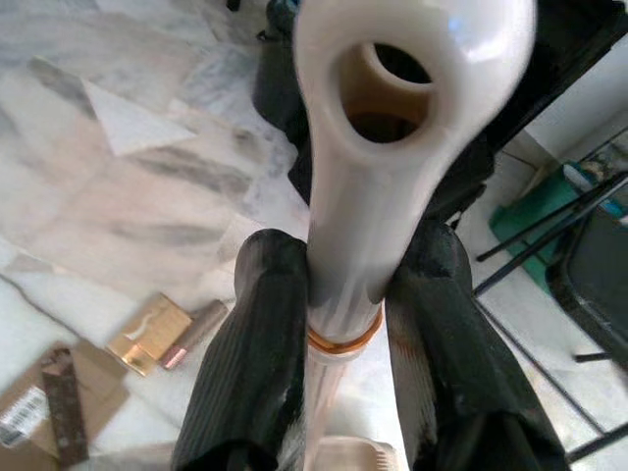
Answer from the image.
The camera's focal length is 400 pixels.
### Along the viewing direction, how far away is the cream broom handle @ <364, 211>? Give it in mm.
That's 69 mm.

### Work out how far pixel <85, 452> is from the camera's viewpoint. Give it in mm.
About 617 mm.

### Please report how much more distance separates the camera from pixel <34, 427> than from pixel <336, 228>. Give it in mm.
Pixel <34, 427> is 537 mm farther back.

